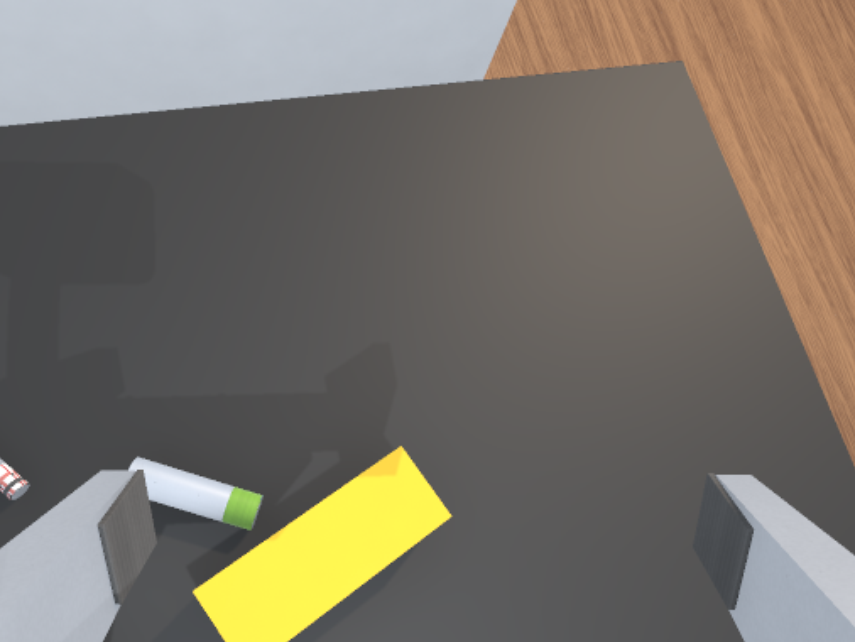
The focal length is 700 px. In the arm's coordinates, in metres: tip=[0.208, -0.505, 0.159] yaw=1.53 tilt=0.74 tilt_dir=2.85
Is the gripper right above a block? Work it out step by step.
Block: pixel (320, 558)
Spot straight below the gripper: (329, 561)
Gap right in the image ~ -0.004 m
Gap up in the image ~ 0.001 m
Image right, in the arm's axes = (cos(yaw), sin(yaw)) = (cos(1.53), sin(1.53)) = (0.041, 0.999)
Image up, in the arm's axes = (-sin(yaw), cos(yaw)) = (-0.999, 0.041)
Move = gap right * image right + gap up * image up = -0.004 * (0.041, 0.999) + 0.001 * (-0.999, 0.041) = (-0.001, -0.004) m
Goal = tip + move = (0.208, -0.505) + (-0.001, -0.004) = (0.207, -0.509) m
Length of the move = sqrt((-0.001)**2 + (-0.004)**2) = 0.004 m
Lined up (within 0.02 m)? 0.004 < 0.02, so yes
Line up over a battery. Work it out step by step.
Battery: pixel (198, 494)
Spot straight below the gripper: (329, 561)
Gap right in the image ~ -0.063 m
Gap up in the image ~ 0.031 m
Image right, in the arm's axes = (cos(yaw), sin(yaw)) = (cos(1.53), sin(1.53)) = (0.041, 0.999)
Image up, in the arm's axes = (-sin(yaw), cos(yaw)) = (-0.999, 0.041)
Move = gap right * image right + gap up * image up = -0.063 * (0.041, 0.999) + 0.031 * (-0.999, 0.041) = (-0.034, -0.062) m
Goal = tip + move = (0.208, -0.505) + (-0.034, -0.062) = (0.174, -0.567) m
Length of the move = sqrt((-0.034)**2 + (-0.062)**2) = 0.071 m
Lined up before the move (within 0.02 m)? 0.071 >= 0.02, so no
